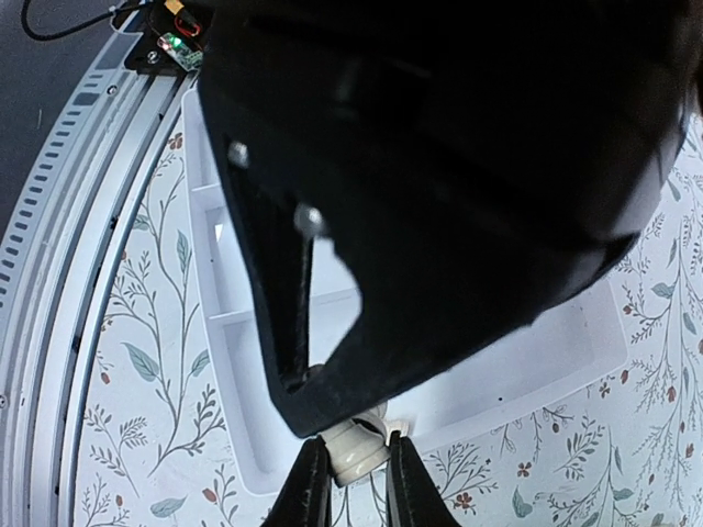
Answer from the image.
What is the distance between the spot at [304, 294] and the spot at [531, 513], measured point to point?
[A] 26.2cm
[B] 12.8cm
A
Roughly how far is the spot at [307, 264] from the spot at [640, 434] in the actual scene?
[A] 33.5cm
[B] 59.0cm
A
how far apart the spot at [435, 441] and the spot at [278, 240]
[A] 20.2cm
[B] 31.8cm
A
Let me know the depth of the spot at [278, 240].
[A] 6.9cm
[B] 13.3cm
A
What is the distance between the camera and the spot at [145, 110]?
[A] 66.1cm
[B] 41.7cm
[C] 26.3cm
C
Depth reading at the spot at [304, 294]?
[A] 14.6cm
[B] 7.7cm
B
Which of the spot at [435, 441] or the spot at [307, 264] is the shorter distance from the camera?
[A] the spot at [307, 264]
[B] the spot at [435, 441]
A
